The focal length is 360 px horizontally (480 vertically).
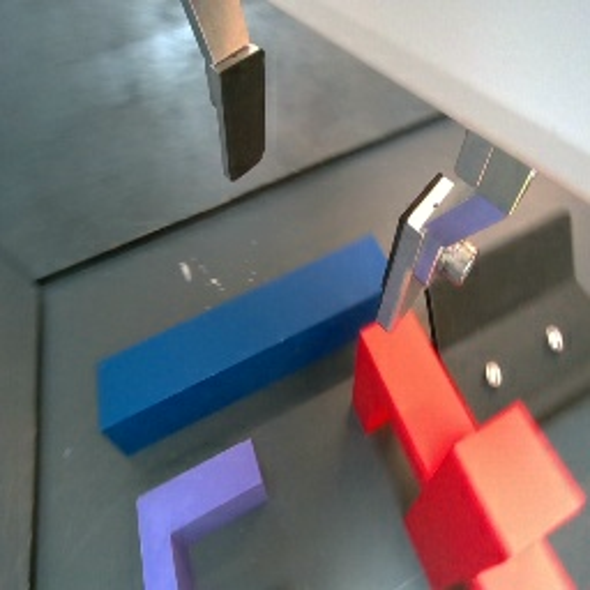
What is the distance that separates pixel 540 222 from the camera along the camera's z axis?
25.2 centimetres

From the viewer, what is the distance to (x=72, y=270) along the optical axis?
31.8 cm

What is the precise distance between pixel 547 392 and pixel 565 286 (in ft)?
0.237

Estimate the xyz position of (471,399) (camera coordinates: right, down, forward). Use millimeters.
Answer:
(119, 50, 233)

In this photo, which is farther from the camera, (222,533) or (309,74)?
(309,74)

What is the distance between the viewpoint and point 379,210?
322mm

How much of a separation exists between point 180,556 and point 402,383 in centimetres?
13.8

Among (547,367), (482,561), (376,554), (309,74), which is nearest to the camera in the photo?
(482,561)

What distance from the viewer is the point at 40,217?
302mm

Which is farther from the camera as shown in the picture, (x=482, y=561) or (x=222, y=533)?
(x=222, y=533)

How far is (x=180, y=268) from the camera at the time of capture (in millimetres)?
309

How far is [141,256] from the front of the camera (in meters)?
0.319

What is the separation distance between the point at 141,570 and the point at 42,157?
255mm

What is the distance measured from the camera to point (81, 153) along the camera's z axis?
303 mm

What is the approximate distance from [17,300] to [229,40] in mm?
247

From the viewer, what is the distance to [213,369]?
0.222 m

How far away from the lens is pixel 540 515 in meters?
0.118

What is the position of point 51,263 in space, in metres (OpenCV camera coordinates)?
(-0.203, -0.022, 0.307)

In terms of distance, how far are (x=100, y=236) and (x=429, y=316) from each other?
273mm

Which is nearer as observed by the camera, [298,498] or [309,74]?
[298,498]

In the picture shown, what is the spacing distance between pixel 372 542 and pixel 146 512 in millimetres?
127

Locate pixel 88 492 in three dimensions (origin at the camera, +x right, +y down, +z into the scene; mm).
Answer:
(-129, 94, 231)

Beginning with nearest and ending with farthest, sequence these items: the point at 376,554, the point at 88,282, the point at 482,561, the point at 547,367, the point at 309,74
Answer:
the point at 482,561 < the point at 376,554 < the point at 547,367 < the point at 88,282 < the point at 309,74
